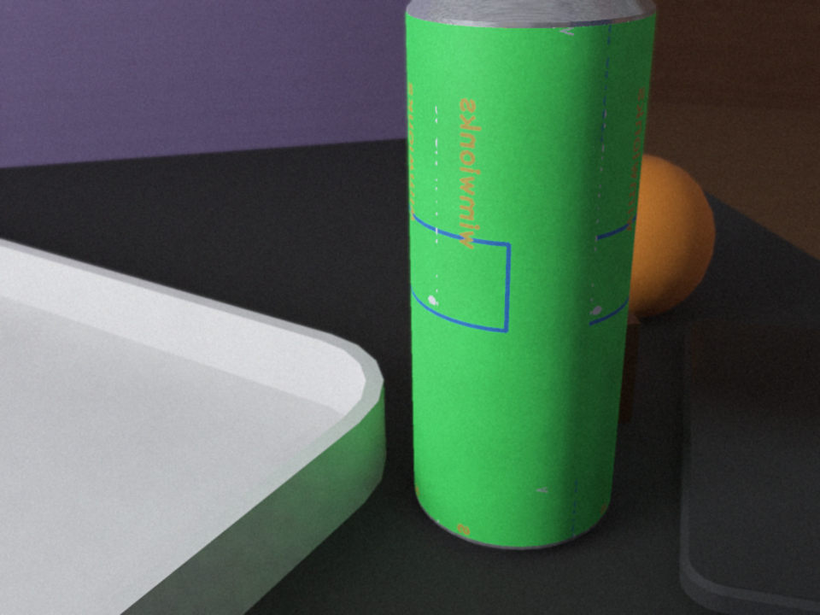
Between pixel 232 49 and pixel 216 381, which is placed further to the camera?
pixel 232 49

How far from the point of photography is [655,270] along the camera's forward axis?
0.318 m

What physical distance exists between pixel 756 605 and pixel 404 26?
0.444 metres

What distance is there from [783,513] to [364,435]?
0.357 ft

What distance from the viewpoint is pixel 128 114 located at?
0.556 meters

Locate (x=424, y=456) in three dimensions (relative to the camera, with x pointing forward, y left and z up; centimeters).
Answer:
(23.3, -0.4, -3.8)

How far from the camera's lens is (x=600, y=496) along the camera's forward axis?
232mm

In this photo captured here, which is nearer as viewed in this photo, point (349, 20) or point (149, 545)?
point (149, 545)

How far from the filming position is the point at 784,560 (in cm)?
21.5

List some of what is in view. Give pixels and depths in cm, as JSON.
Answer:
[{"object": "can", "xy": [522, 256], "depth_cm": 19.3}]

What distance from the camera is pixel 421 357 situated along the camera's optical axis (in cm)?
22.2

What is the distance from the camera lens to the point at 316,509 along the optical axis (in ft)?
0.758

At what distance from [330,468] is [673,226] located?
0.156 m

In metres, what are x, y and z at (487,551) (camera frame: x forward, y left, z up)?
(0.232, -0.020, -0.062)

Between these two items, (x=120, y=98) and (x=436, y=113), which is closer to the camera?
(x=436, y=113)

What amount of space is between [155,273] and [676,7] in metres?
3.132

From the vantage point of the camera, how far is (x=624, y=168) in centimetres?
19.4

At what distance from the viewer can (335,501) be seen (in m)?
0.238
